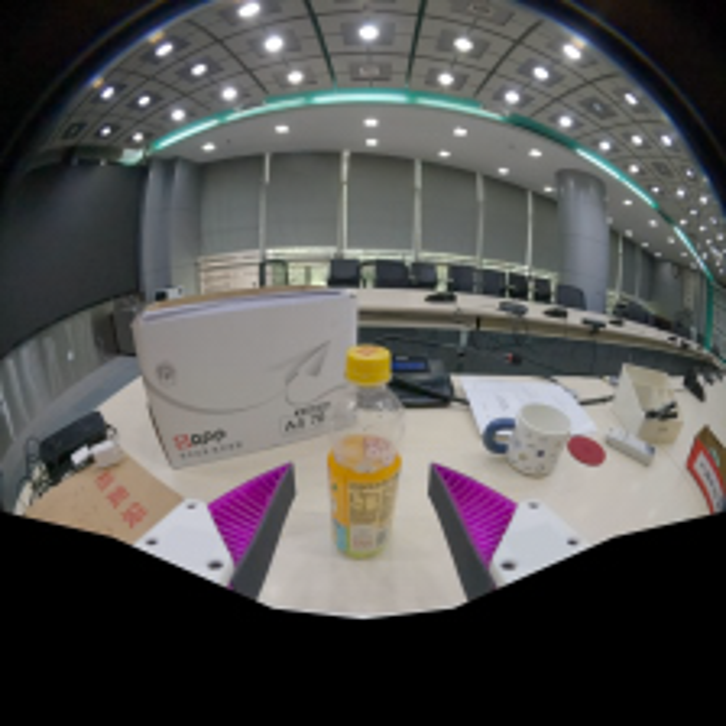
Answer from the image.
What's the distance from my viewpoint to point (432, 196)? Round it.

457 cm.

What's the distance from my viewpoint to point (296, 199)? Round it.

423 cm.

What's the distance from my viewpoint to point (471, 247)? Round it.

507 cm.

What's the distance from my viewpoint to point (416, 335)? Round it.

188 cm.

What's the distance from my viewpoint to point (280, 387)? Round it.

38 cm.

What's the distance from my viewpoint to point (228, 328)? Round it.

32 cm.

